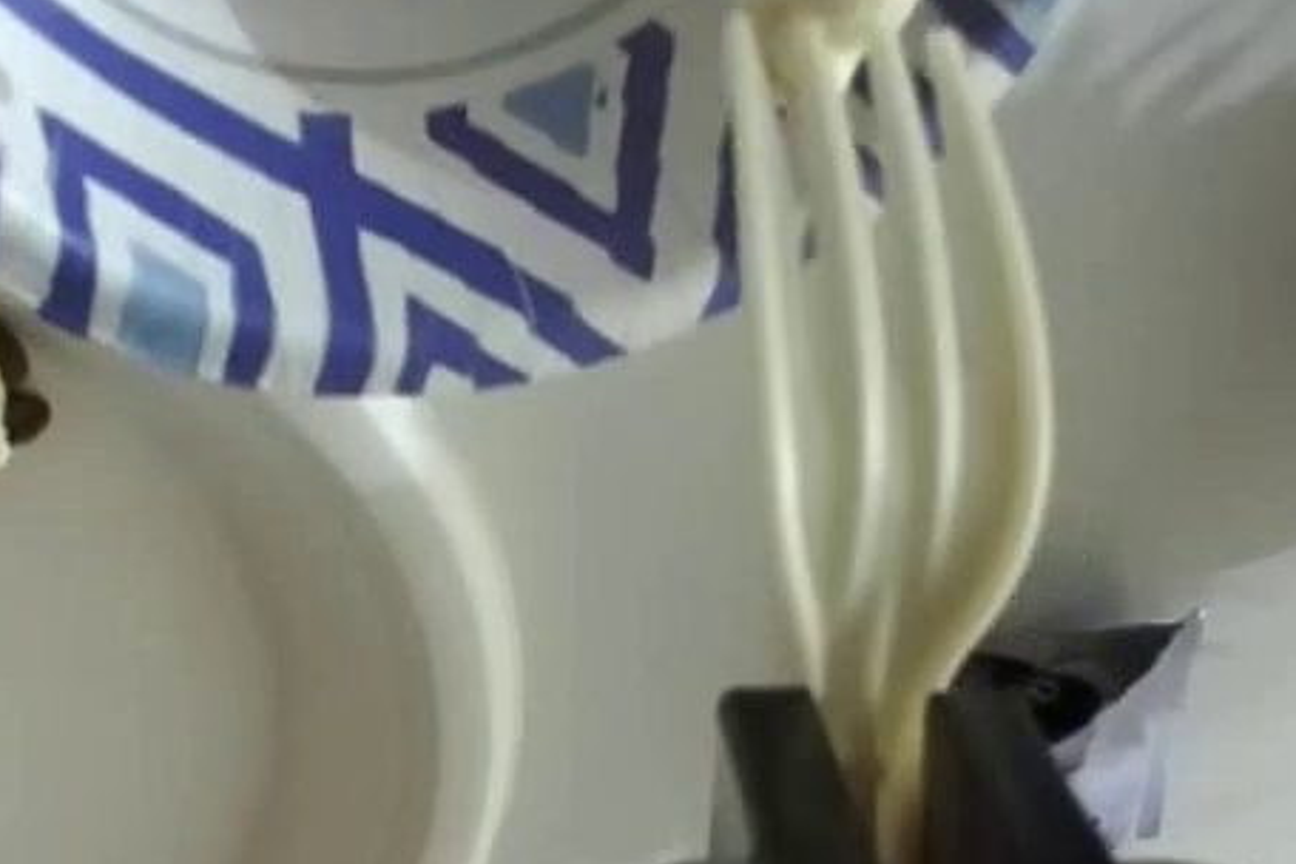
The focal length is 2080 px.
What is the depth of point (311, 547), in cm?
27.3
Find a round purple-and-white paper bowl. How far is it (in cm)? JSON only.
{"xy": [376, 223], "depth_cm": 22.8}
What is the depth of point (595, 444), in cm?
29.2
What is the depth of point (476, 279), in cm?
22.9
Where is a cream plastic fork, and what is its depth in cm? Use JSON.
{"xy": [882, 649], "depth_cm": 17.1}
